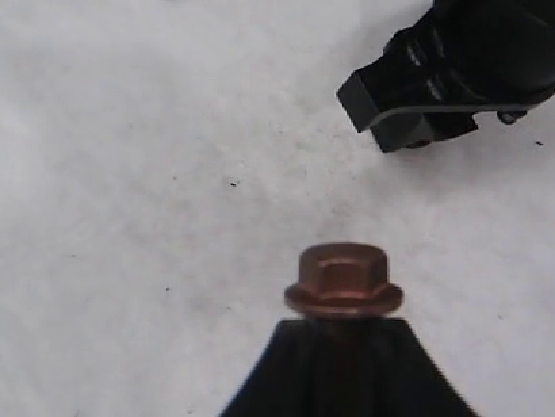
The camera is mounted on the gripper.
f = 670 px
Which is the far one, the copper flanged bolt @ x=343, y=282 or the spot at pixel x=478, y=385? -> The spot at pixel x=478, y=385.
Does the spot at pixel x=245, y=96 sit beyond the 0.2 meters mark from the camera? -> Yes.
